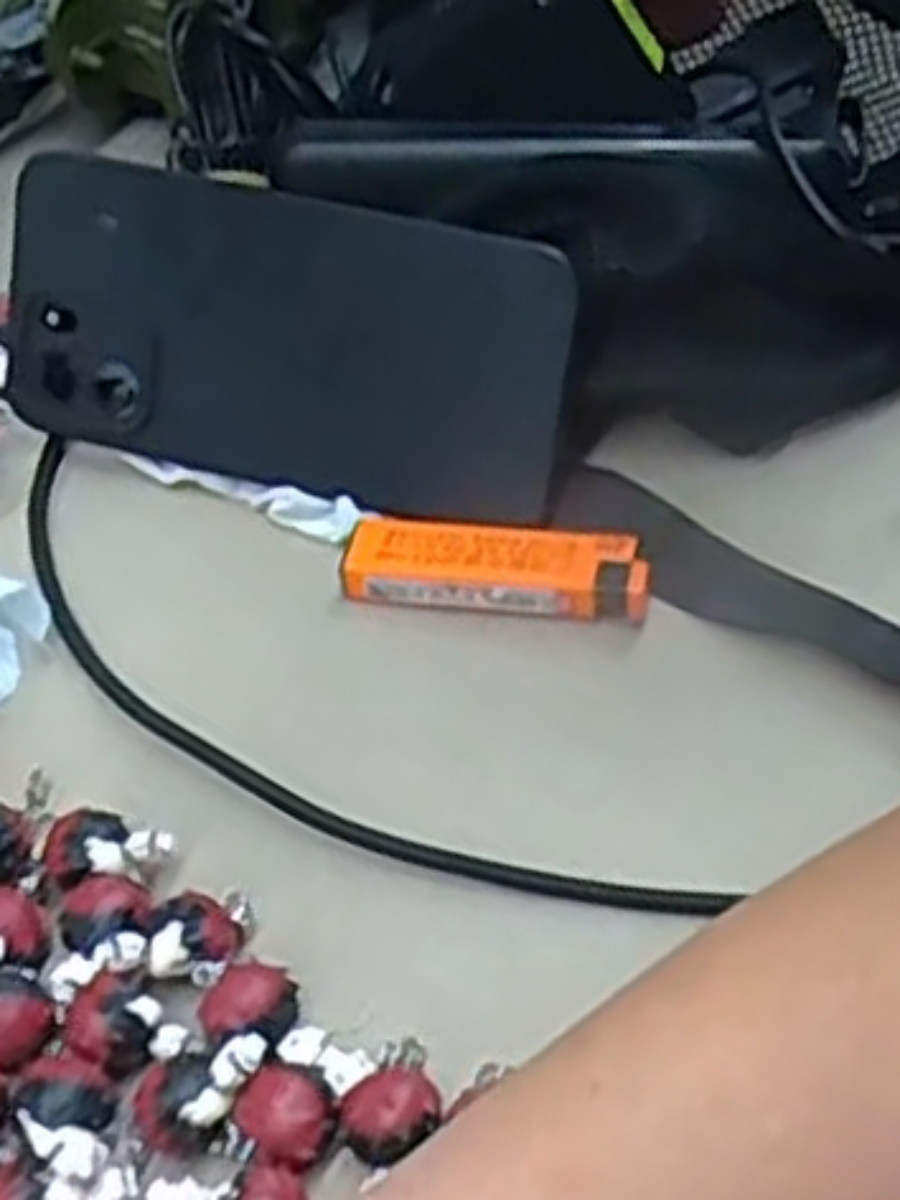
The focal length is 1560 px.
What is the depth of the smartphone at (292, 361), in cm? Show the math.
Edge pixels: (10, 285), (564, 394)
Physical span across the line of sight ≈ 15.5 cm
Apparent span = √((564 − 10)² + (394 − 285)²) = 565 px
Depth = focal length × physical span ÷ apparent span = 1560 × 15.5 ÷ 565 = 42.8 cm
